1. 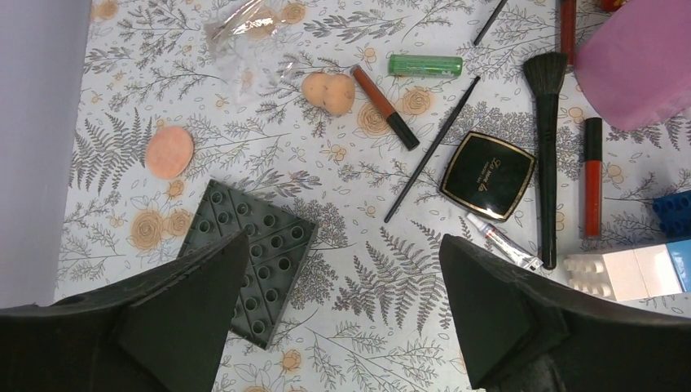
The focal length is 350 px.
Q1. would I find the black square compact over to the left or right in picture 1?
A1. right

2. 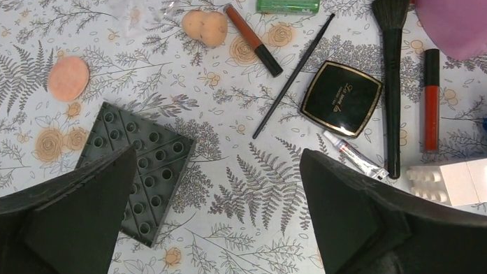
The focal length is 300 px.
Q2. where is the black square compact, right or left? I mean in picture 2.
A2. right

